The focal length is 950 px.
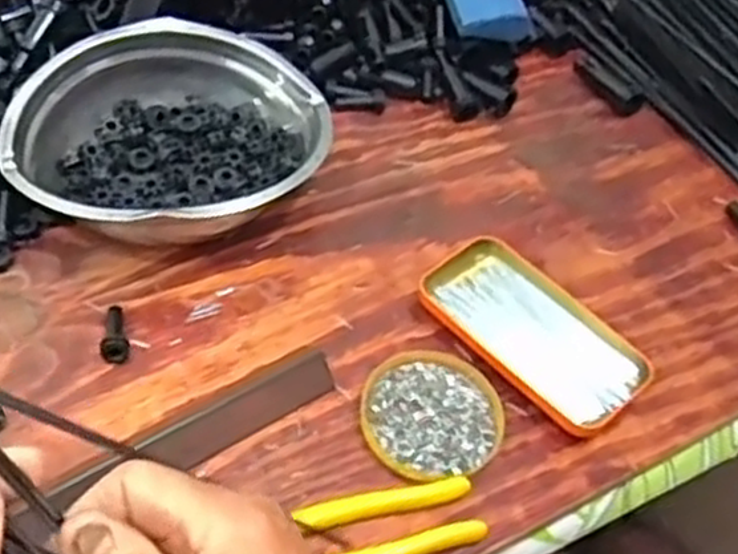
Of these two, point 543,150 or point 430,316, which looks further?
point 543,150

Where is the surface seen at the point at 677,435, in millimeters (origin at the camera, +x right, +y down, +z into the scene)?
(190, 98, 610)

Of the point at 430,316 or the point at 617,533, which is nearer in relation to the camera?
the point at 430,316

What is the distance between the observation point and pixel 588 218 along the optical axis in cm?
73.2

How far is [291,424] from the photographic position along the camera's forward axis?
0.571 m

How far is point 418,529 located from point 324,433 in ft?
0.256

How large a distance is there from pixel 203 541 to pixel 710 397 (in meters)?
0.425

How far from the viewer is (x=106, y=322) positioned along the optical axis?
1.918 feet

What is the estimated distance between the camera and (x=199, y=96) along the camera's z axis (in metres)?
0.712

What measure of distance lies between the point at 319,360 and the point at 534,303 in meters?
0.158

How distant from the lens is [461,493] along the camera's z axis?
55.2 cm

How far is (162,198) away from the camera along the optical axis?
65.6cm

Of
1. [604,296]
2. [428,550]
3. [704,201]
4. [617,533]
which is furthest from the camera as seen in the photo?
[617,533]

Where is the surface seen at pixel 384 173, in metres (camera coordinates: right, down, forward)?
(0.011, -0.079, 0.725)

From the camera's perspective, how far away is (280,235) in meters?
0.664

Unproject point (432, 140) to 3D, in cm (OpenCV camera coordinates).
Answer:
(4.9, -10.8, 75.4)

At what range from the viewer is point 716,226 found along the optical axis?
739mm

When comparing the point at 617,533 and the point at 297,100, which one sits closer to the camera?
the point at 297,100

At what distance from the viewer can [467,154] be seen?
74.1 cm

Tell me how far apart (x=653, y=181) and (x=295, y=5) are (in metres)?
0.318

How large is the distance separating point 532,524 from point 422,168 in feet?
0.949

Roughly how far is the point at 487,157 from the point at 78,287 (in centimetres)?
32.5

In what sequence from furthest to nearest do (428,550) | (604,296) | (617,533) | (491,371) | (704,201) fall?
(617,533) → (704,201) → (604,296) → (491,371) → (428,550)
